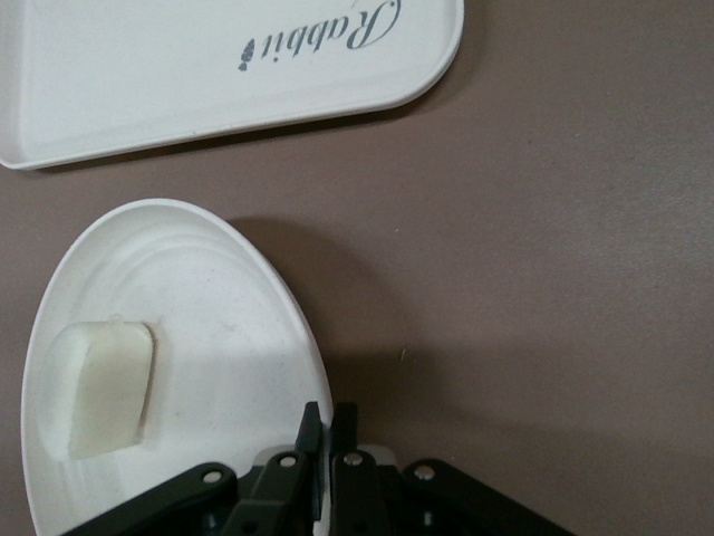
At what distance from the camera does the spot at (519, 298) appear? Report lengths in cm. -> ~17.0 cm
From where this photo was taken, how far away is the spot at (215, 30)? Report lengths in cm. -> ~23.3 cm
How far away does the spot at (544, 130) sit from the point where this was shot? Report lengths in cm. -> ~17.2 cm
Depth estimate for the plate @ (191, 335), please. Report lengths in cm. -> ~20.8 cm
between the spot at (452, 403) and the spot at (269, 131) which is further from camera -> the spot at (269, 131)
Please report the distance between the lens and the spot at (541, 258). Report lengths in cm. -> ~16.8 cm
